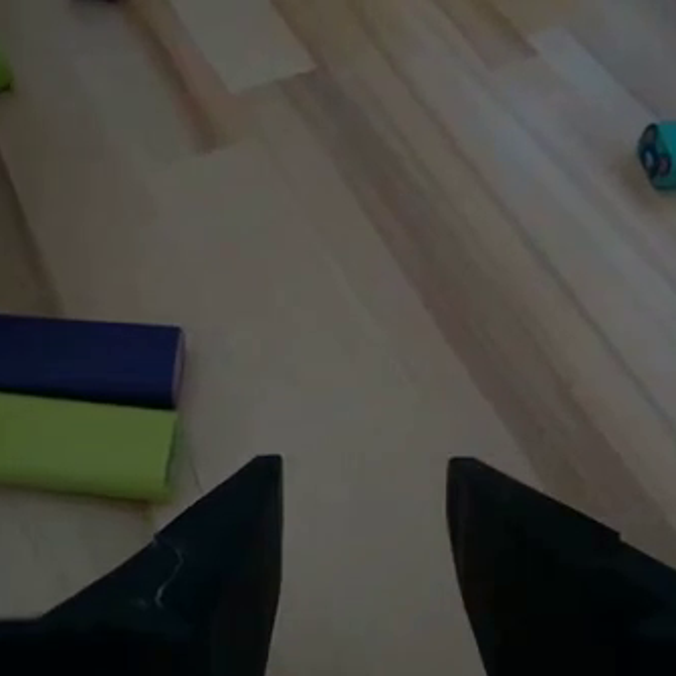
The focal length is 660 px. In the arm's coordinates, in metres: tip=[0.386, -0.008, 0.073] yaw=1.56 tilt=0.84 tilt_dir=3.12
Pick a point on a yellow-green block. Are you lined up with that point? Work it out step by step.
Yellow-green block: pixel (79, 446)
Spot straight below the gripper: (338, 570)
Error right in the image ≈ -0.072 m
Error up in the image ≈ 0.029 m
Image right, in the arm's axes = (cos(yaw), sin(yaw)) = (cos(1.56), sin(1.56)) = (0.011, 1.000)
Image up, in the arm's axes = (-sin(yaw), cos(yaw)) = (-1.000, 0.011)
Move = error right × image right + error up × image up = -0.072 × (0.011, 1.000) + 0.029 × (-1.000, 0.011) = (-0.030, -0.072) m
Goal = tip + move = (0.386, -0.008) + (-0.030, -0.072) = (0.356, -0.080) m
Length of the move = √((-0.030)² + (-0.072)²) = 0.078 m
Lined up (within 0.02 m)? 0.078 ≥ 0.02, so no
